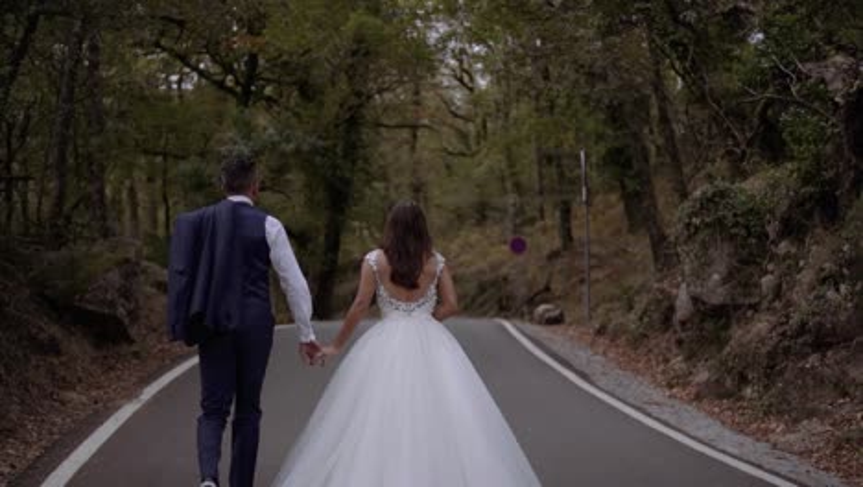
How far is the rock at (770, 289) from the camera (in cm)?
1303.1
